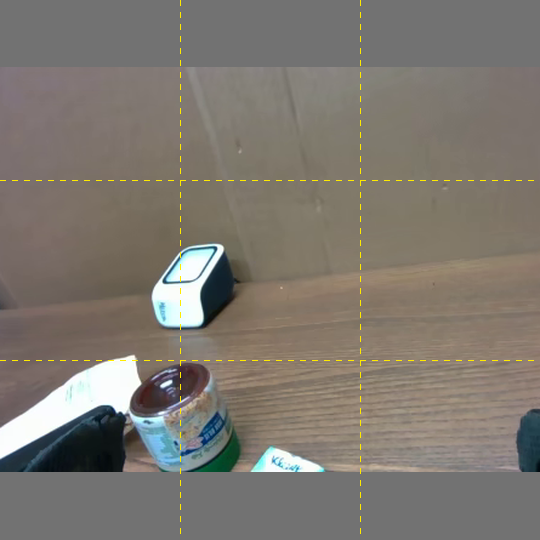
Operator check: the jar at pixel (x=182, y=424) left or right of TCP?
left
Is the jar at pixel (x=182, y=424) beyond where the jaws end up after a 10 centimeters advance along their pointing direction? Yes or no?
yes
